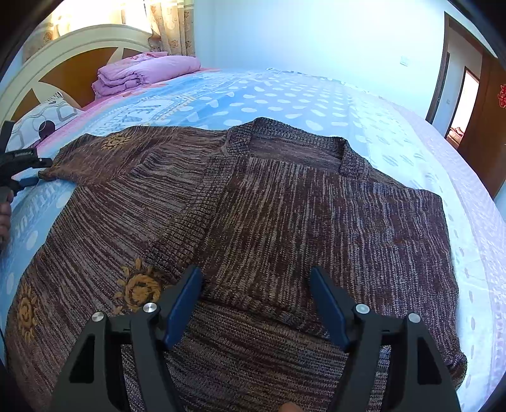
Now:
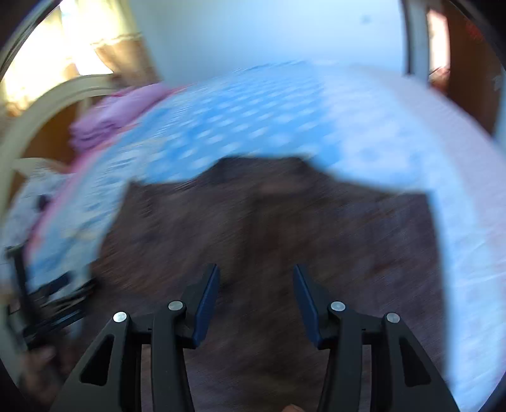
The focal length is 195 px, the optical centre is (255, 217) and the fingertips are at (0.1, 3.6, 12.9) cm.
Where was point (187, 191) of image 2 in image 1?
[217, 139]
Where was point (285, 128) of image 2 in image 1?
[318, 120]
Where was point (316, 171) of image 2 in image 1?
[353, 151]
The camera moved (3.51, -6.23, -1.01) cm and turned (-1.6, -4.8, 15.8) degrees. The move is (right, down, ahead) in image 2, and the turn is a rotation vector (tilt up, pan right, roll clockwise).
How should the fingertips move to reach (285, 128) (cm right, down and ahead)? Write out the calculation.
In image 1: (318, 120)
Lens distortion: too large to triangulate
Depth by eye ≈ 30.4 cm
Right of the camera ≈ 5.2 cm
Down from the camera ≈ -15.2 cm
From the fingertips = (right, down, depth) − fingertips = (5.2, -15.2, 30.4) − (0.1, 3.6, 12.9) = (5.1, -18.8, 17.5) cm
Between the fingers? no
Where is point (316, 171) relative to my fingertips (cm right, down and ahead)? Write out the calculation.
In image 1: (353, 151)
Lens distortion: too large to triangulate
Depth by eye ≈ 19.6 cm
Right of the camera ≈ 6.5 cm
Down from the camera ≈ -4.9 cm
From the fingertips = (right, down, depth) − fingertips = (6.5, -4.9, 19.6) − (0.1, 3.6, 12.9) = (6.4, -8.5, 6.7) cm
Between the fingers? no
